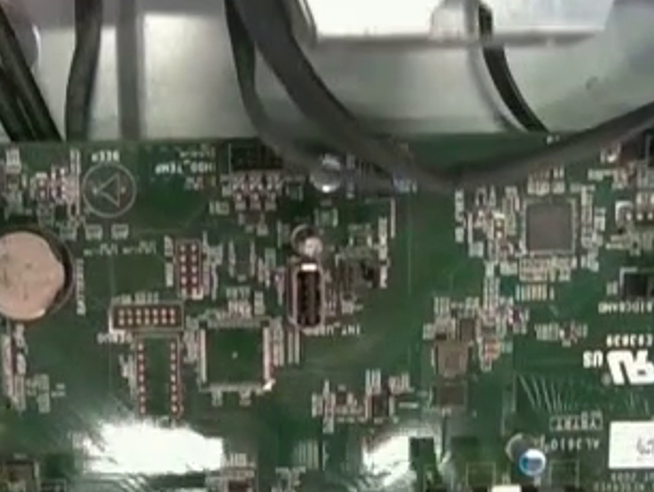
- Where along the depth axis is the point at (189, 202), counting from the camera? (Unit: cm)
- 19.5cm
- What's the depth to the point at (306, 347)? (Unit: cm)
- 20.2cm
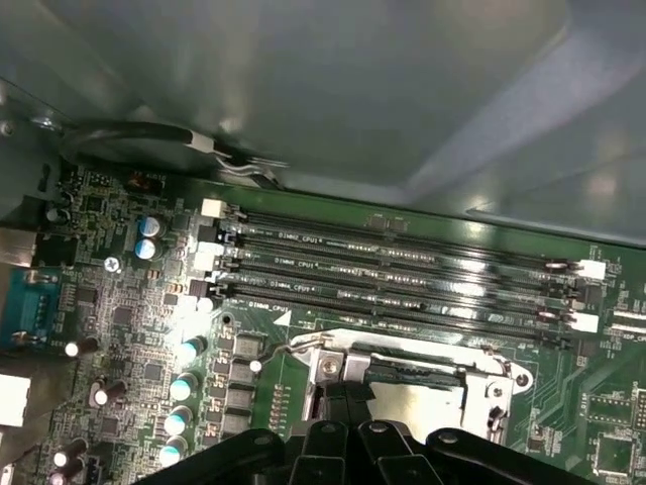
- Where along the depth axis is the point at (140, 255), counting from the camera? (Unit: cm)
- 15.7cm
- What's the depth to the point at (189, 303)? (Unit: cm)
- 16.5cm
